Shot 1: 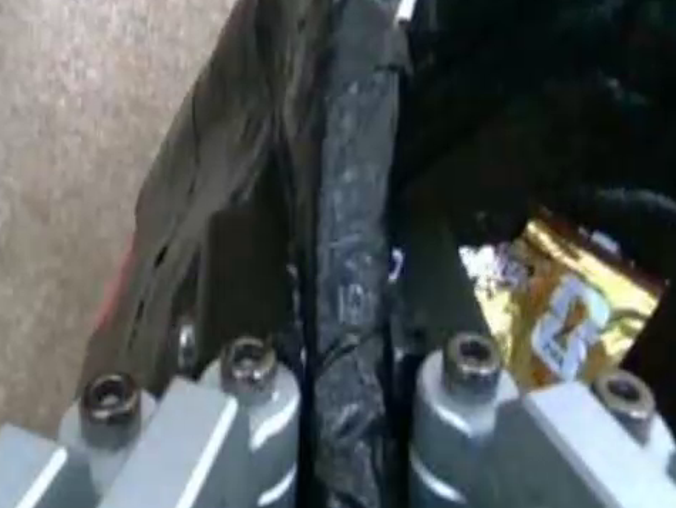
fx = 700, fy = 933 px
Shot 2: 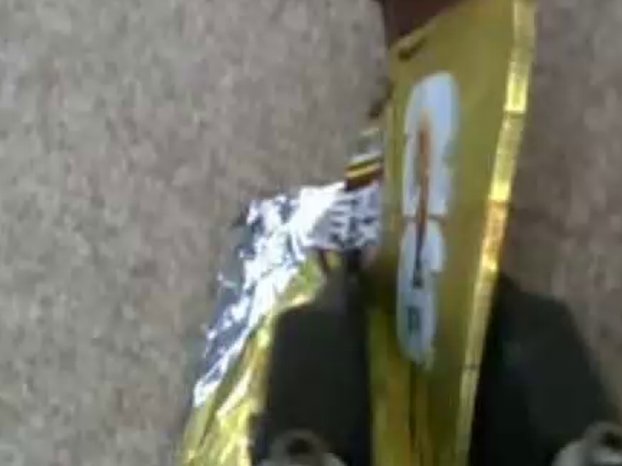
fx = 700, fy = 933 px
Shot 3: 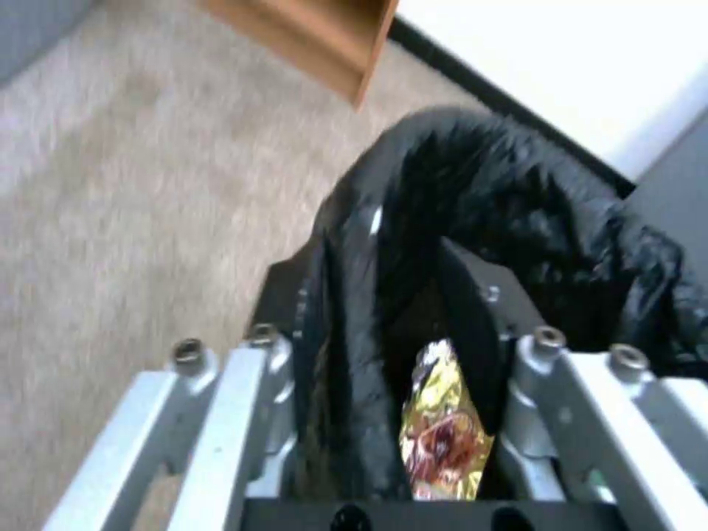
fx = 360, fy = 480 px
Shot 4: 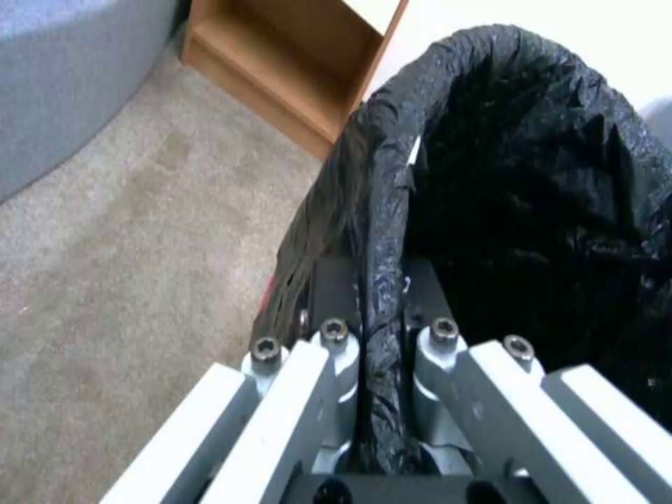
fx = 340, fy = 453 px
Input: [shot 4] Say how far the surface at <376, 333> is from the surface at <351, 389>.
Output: 1.3 cm
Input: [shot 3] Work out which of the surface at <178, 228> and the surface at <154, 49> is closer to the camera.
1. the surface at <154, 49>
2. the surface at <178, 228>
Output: 2
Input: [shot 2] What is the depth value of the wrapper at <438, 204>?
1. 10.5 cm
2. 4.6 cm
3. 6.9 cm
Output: 1
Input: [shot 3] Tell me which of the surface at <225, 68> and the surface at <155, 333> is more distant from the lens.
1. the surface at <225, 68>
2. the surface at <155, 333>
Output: 1
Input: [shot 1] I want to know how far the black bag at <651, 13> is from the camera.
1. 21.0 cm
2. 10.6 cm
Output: 1
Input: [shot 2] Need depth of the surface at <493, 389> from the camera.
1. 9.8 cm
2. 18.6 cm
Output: 1
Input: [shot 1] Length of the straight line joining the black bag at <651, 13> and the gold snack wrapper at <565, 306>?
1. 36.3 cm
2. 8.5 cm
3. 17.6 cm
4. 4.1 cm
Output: 2
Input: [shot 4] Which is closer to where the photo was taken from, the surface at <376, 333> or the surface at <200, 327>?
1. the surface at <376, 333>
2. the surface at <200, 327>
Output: 1
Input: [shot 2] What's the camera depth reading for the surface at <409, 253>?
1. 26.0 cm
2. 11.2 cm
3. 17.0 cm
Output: 2
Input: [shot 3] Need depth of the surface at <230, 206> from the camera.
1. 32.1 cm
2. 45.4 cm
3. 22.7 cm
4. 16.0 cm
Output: 2
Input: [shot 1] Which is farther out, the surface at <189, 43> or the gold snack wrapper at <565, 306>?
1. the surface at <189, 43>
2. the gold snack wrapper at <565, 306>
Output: 1
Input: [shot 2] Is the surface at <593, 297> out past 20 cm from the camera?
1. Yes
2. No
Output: 2
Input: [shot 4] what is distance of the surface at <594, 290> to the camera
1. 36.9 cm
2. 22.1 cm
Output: 2
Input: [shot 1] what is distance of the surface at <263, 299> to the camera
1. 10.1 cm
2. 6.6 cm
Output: 1
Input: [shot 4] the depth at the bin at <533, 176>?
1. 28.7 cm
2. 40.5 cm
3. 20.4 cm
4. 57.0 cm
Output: 3
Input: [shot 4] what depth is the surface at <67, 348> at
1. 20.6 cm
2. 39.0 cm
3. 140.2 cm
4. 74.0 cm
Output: 2
